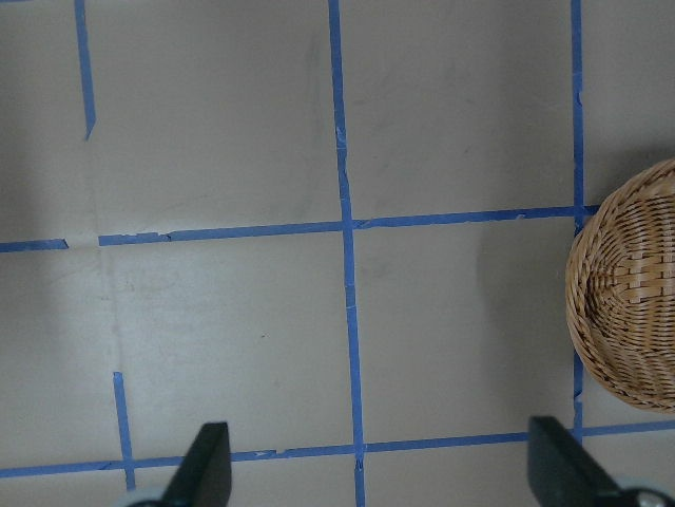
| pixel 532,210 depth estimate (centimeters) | 50 |
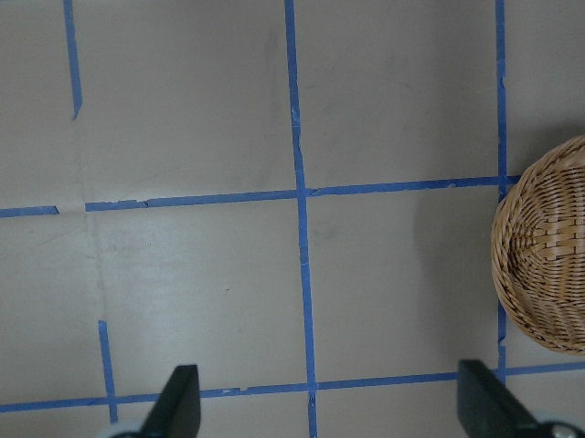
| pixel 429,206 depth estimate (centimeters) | 50 |
